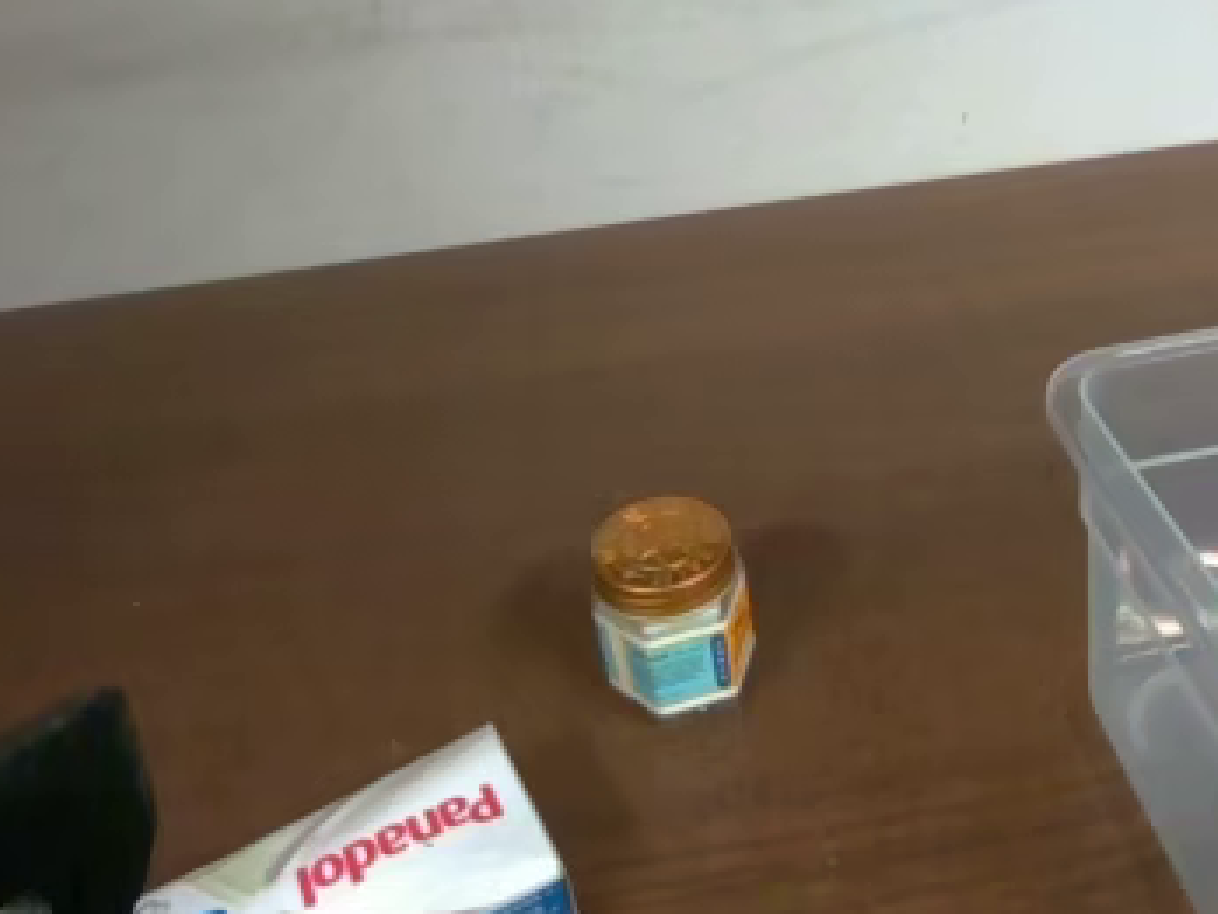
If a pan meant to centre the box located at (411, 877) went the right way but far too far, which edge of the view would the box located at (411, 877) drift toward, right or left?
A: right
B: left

A

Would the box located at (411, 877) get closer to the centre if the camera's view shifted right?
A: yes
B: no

B

